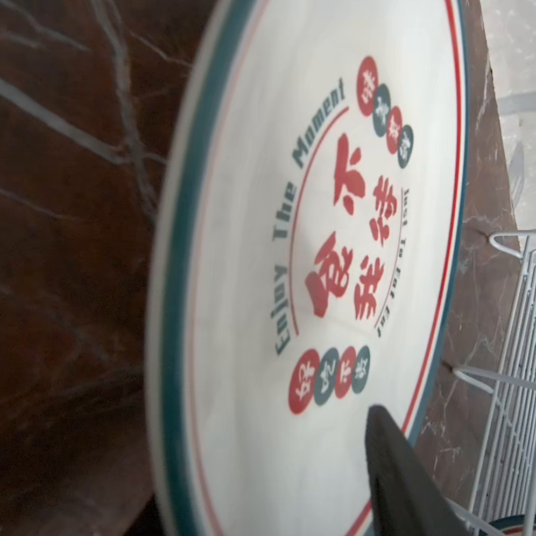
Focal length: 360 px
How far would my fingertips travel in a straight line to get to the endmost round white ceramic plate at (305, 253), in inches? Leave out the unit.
1.8
